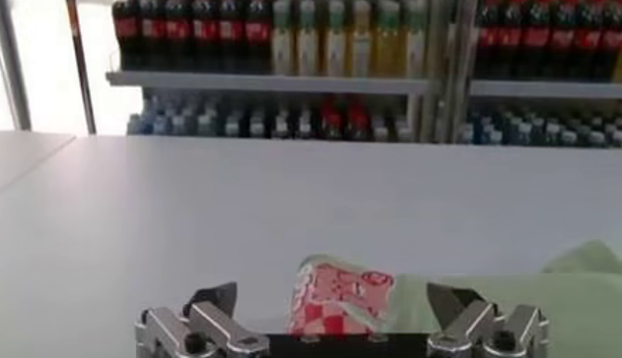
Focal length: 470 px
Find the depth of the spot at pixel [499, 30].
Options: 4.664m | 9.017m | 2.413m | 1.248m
1.248m
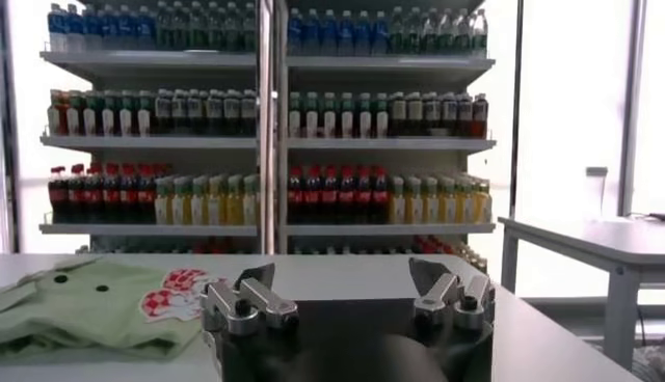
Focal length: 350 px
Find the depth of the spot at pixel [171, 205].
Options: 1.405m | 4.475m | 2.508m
1.405m
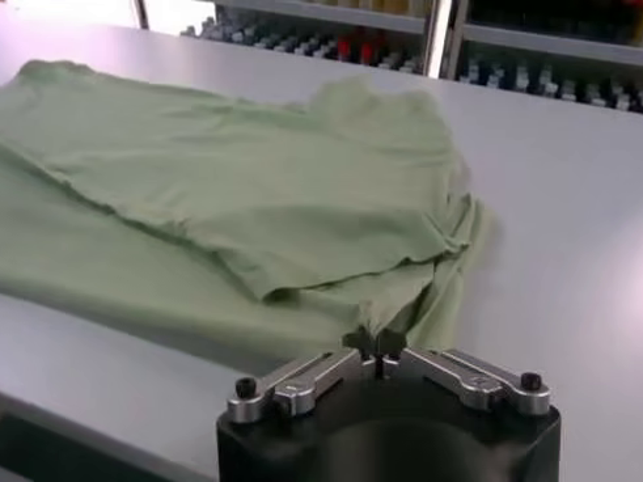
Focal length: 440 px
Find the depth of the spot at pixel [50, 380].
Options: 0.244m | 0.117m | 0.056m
0.244m
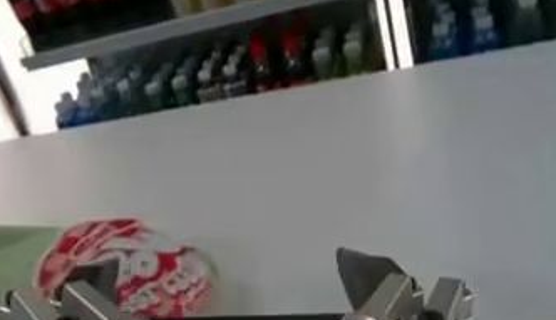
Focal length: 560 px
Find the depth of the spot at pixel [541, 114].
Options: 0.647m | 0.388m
0.388m
